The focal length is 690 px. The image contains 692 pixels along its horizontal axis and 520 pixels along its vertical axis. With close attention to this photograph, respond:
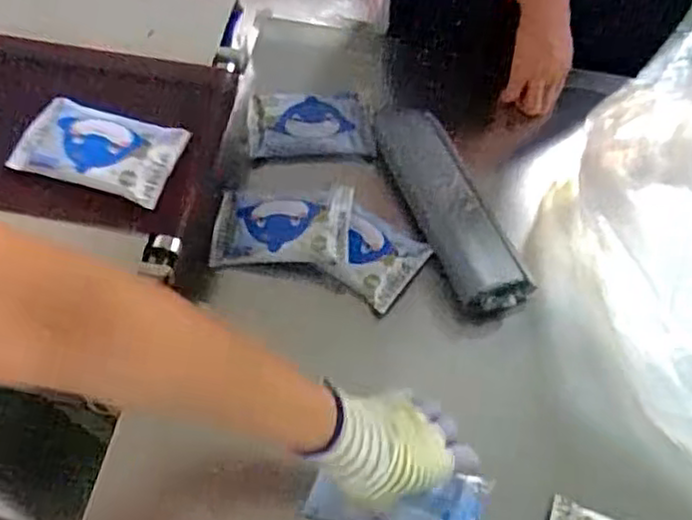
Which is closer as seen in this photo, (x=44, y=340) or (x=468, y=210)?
(x=44, y=340)

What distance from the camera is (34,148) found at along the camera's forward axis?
0.637 m

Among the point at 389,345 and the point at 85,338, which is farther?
the point at 389,345

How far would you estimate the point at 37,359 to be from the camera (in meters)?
0.361

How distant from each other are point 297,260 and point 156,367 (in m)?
0.296

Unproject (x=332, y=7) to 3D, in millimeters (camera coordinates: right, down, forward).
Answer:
(-21, -399, 1097)

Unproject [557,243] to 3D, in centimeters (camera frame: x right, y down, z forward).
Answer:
(24.6, -1.9, 80.7)

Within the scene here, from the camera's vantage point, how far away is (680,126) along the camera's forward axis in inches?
29.72

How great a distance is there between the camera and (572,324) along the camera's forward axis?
826 millimetres

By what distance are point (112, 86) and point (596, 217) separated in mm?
501

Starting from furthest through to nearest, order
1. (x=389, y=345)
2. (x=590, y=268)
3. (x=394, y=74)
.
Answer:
(x=389, y=345)
(x=394, y=74)
(x=590, y=268)

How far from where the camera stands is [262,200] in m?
0.699

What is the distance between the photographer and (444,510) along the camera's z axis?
0.574m

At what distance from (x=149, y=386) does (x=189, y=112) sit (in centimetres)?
39.8

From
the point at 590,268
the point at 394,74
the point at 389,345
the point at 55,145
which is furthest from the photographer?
the point at 389,345

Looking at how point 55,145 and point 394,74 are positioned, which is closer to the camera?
point 55,145

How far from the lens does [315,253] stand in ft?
2.163

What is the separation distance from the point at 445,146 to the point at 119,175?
1.088 feet

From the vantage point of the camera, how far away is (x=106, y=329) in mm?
372

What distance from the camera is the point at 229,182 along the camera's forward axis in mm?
738

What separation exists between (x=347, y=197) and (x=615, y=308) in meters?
0.283

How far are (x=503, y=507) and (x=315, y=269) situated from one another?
569mm

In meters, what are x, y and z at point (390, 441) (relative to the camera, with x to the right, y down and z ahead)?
(0.031, 0.125, 0.477)
